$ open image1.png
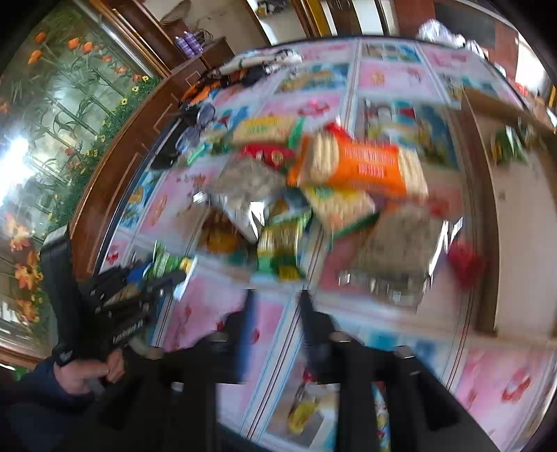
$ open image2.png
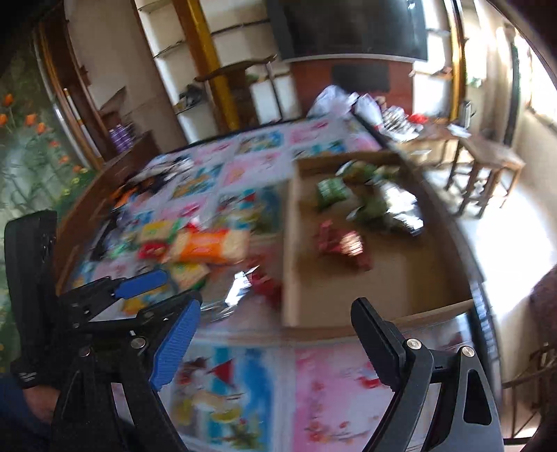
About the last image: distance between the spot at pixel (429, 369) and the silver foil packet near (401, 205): 9 inches
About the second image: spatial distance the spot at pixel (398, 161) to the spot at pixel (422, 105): 76 inches
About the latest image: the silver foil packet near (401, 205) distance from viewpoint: 9 inches
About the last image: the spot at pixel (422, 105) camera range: 53 inches
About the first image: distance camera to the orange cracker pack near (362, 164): 6 inches
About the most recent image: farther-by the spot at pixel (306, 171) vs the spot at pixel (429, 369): 13 inches
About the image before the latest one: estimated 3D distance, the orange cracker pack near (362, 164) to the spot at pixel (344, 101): 6 inches
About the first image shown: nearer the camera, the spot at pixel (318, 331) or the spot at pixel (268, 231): The spot at pixel (318, 331)
